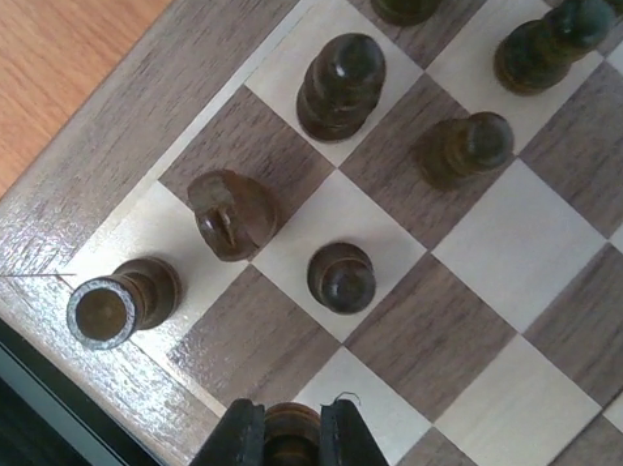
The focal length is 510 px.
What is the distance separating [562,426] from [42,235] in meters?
0.136

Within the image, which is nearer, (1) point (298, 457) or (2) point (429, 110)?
(1) point (298, 457)

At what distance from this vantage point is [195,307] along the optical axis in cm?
12.3

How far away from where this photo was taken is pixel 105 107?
120mm

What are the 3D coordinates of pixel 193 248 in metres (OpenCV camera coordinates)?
(-0.028, 0.004, 0.122)

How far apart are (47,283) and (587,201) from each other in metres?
0.132

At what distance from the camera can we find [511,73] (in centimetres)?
11.8

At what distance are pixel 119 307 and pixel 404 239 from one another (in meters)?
0.066

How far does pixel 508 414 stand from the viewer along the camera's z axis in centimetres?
12.6

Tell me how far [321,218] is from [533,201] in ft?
0.166

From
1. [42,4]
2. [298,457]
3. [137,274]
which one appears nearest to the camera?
[298,457]

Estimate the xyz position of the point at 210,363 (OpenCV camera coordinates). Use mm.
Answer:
(-25, 32, 123)

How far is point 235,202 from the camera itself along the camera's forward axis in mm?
87

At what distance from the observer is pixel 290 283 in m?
0.123

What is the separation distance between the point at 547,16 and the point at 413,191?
0.044 meters

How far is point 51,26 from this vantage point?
143 millimetres

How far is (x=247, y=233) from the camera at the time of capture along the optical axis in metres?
0.086

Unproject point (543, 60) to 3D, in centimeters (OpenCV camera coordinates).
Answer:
(4.8, -3.5, 10.7)

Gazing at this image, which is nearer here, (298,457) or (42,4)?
(298,457)

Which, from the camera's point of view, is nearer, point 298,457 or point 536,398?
point 298,457

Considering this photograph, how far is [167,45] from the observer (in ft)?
0.395

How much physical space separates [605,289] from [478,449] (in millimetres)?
50

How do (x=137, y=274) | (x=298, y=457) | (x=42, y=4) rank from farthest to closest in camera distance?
(x=42, y=4) > (x=137, y=274) > (x=298, y=457)
